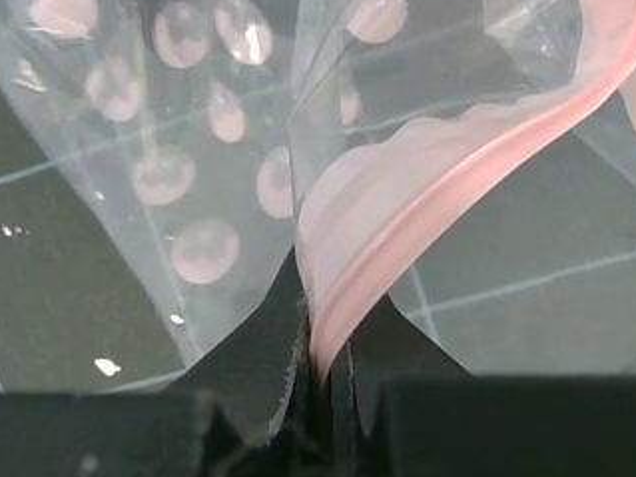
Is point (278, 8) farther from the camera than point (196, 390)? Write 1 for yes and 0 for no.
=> 1
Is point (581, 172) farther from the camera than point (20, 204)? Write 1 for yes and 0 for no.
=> 0
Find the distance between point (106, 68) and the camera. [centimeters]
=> 32.9
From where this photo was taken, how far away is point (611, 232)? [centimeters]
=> 30.7
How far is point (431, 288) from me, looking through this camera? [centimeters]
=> 32.8
